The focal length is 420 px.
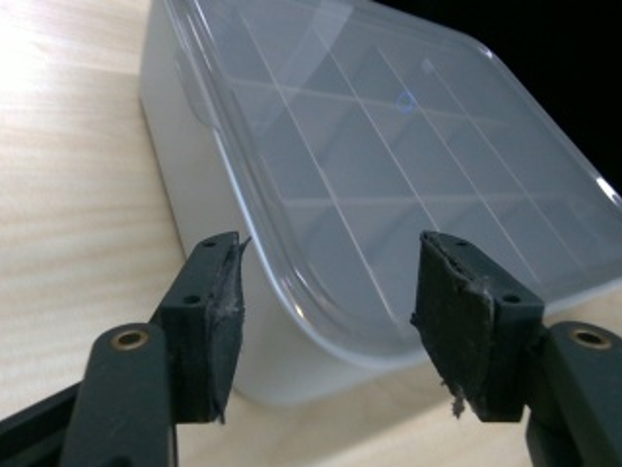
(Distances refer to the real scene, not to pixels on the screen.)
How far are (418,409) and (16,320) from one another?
7.81 inches

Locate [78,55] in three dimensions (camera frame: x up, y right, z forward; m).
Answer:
(0.108, -0.141, 0.251)

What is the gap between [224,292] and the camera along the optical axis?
8.3cm

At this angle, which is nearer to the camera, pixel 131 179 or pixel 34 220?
pixel 34 220

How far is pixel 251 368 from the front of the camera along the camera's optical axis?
0.546 ft

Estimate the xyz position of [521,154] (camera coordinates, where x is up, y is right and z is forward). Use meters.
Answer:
(0.057, 0.154, 0.311)

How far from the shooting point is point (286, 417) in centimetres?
19.3

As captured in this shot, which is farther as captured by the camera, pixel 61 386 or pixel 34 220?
pixel 34 220

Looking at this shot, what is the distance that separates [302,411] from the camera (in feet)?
0.649

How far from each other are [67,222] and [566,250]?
11.07 inches

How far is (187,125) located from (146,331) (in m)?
0.143

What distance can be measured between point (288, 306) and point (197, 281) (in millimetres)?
52

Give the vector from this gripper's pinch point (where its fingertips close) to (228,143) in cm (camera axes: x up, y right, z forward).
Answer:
(4.0, -3.6, 3.7)

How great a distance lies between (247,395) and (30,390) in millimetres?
83

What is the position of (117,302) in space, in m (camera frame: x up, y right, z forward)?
(-0.030, -0.085, 0.183)

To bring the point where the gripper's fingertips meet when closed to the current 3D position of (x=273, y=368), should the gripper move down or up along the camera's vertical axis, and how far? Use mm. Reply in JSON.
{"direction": "down", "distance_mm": 43}

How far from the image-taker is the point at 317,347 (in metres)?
0.128

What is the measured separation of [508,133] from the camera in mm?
322

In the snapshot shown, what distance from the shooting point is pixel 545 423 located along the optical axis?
0.068m

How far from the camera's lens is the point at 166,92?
212 mm

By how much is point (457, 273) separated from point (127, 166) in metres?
0.195

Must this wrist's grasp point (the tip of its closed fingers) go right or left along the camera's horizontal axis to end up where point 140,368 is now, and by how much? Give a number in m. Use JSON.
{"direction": "left", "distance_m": 0.030}

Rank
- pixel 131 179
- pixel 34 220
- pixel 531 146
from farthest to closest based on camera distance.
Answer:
pixel 531 146 > pixel 131 179 > pixel 34 220

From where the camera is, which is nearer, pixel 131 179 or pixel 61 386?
pixel 61 386

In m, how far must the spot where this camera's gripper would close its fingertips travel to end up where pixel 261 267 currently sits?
0.029

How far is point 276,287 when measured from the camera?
5.04 inches

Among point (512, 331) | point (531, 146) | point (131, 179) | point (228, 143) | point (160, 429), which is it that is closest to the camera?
point (160, 429)
